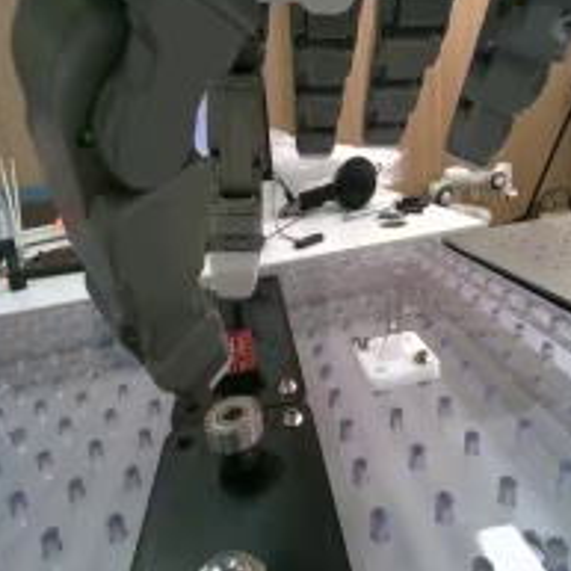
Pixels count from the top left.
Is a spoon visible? Nope.
quick q: the spot at 427,249 farther from cam than the spot at 344,489? Yep.
Where in the image do you see the bearing, and how far from the camera (in millimeters)? 235,424, 158 millimetres
The spot at 365,471 and the spot at 525,383: which one is nearer to the camera? The spot at 365,471.
Locate the black strip with one point. 270,528
